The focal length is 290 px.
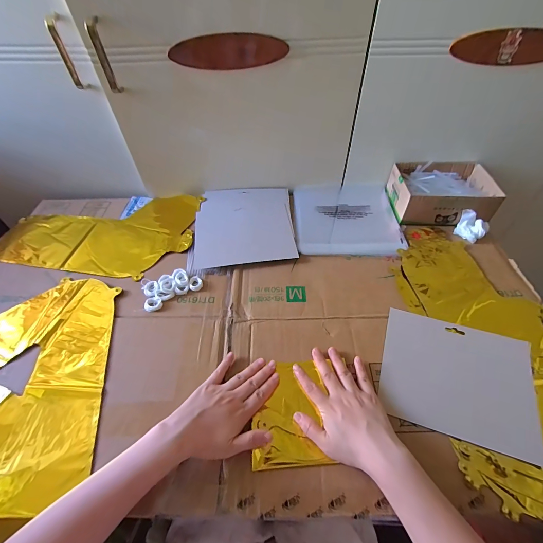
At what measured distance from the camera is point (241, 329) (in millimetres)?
468

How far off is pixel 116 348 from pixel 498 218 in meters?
0.899

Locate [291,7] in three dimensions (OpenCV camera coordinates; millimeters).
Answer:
(76, -990, 1099)

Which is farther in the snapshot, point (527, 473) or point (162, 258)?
point (162, 258)

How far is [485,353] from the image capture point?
16.87 inches

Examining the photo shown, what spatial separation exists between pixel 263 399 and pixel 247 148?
0.551m

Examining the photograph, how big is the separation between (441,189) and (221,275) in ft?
1.584

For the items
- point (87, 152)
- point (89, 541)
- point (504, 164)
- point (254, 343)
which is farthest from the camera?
point (87, 152)

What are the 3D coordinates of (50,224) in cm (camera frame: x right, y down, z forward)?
(-48.6, -10.3, 64.4)

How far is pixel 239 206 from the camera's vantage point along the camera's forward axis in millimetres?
648

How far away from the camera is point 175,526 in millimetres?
438

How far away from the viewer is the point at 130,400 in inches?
15.74

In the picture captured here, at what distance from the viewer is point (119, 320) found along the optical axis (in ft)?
1.565

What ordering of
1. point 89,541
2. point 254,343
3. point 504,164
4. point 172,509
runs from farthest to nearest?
point 504,164
point 254,343
point 172,509
point 89,541

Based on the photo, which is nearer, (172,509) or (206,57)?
(172,509)

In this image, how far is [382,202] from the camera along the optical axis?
27.47 inches

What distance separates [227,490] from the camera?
0.344 meters

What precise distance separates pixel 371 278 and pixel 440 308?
11.8cm

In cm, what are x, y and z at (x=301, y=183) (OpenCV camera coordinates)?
(7.1, -21.2, 70.4)

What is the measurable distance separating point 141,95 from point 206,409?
575mm

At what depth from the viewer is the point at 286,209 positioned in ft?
2.089

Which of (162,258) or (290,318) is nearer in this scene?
(290,318)

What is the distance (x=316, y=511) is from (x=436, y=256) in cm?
45.9
